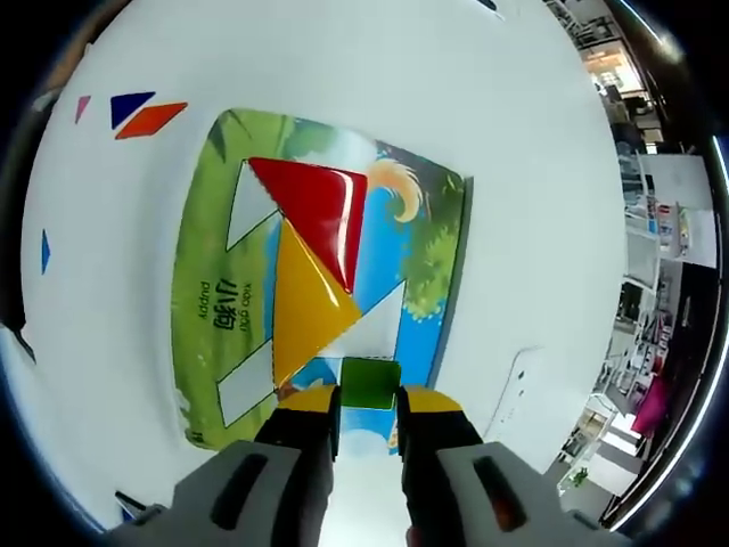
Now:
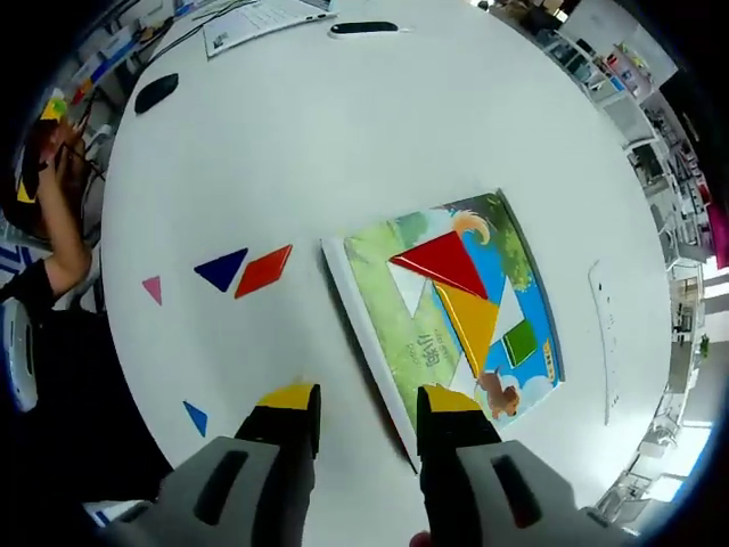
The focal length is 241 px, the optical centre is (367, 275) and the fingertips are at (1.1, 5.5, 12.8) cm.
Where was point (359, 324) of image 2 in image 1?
[166, 218]
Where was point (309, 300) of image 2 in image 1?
[157, 170]
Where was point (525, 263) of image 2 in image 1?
[444, 286]
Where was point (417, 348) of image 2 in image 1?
[212, 293]
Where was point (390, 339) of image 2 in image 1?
[188, 259]
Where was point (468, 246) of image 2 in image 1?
[370, 208]
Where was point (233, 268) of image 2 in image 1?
[132, 108]
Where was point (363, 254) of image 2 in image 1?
[227, 139]
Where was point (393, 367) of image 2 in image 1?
[175, 299]
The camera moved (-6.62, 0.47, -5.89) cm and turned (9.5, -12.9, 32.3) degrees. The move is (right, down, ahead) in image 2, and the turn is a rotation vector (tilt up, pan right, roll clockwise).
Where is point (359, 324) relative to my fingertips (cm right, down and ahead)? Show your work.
Same point in image 1: (166, 218)
Lens distortion: too large to triangulate
Depth ≈ 16.1 cm
Right of the camera = (x − centre x) × depth ÷ focal length = (359 − 367) × 16.1 ÷ 241 = -0.5 cm
Down from the camera = (y − centre y) × depth ÷ focal length = (324 − 275) × 16.1 ÷ 241 = 3.3 cm
Offset = (right, down, depth) − fingertips = (-0.5, 3.3, 16.1) − (1.1, 5.5, 12.8) = (-1.6, -2.2, 3.3) cm
If I closed now, would that point be between the fingertips? no
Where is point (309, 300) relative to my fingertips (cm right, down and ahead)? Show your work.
Same point in image 1: (157, 170)
Lens distortion: too large to triangulate
Depth ≈ 18.4 cm
Right of the camera ≈ -4.6 cm
Down from the camera ≈ 2.0 cm
Offset = (right, down, depth) − fingertips = (-4.6, 2.0, 18.4) − (1.1, 5.5, 12.8) = (-5.7, -3.5, 5.6) cm
If I closed now, would that point be between the fingertips? no
